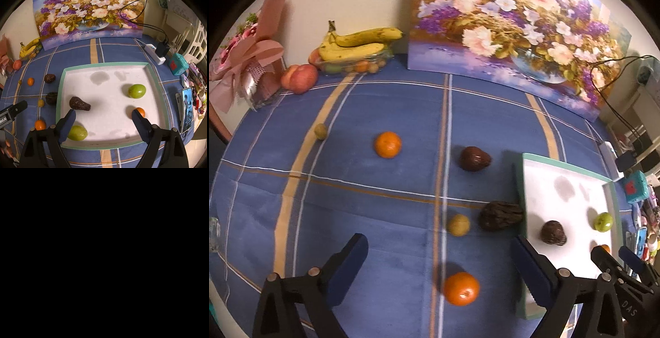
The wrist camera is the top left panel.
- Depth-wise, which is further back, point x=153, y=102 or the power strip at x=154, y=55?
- That's the power strip at x=154, y=55.
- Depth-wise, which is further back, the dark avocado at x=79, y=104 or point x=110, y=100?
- That's point x=110, y=100.
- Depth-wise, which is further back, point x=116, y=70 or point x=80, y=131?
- That's point x=116, y=70.
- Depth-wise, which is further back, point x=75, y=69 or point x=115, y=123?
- That's point x=75, y=69.
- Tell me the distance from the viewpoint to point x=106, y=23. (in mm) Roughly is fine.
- 291 millimetres, roughly.
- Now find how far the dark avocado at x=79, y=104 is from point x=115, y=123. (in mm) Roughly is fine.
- It comes to 101 millimetres.
